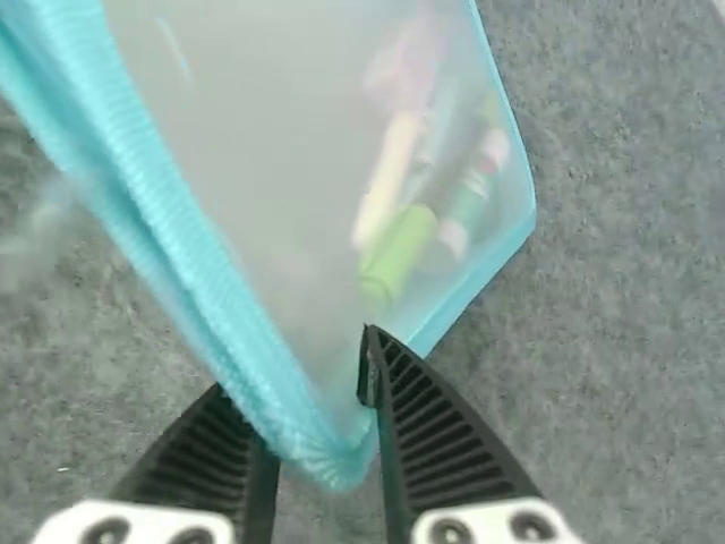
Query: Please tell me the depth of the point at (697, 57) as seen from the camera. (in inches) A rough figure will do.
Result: About 12 inches from the camera.
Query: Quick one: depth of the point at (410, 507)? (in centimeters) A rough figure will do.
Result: Close to 8 centimeters.
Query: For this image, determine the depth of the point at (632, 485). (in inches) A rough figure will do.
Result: Roughly 11 inches.
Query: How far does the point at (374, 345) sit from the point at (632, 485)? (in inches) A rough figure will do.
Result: ~9 inches
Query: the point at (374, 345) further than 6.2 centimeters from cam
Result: Yes.
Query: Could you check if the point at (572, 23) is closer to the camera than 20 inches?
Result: Yes.
